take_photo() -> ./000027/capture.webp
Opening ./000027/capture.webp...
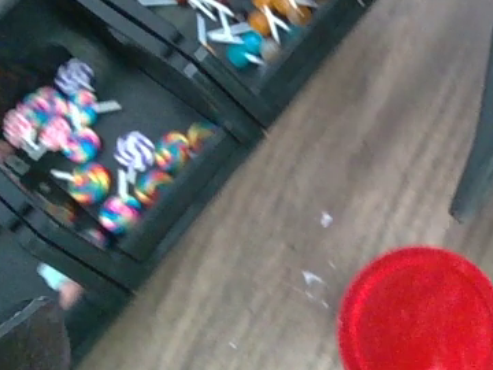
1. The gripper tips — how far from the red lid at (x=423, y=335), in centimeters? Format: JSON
{"result_cm": 11.2}
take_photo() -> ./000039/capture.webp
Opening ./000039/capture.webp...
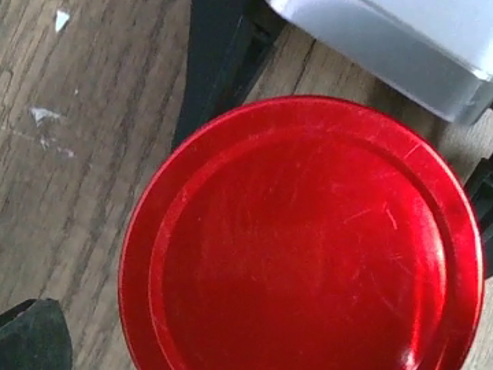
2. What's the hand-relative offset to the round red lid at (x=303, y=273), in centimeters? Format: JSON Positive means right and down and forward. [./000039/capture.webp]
{"right_cm": -0.2, "down_cm": -0.9, "forward_cm": 0.4}
